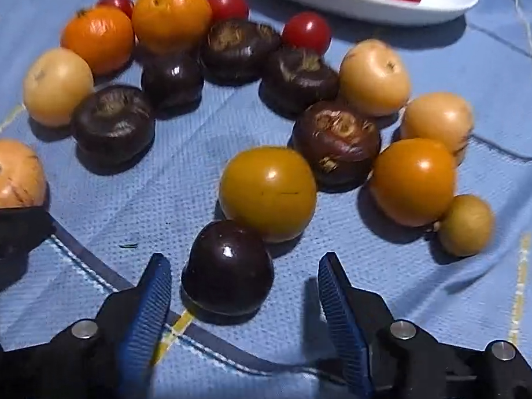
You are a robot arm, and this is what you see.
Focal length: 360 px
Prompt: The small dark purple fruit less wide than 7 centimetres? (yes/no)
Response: yes

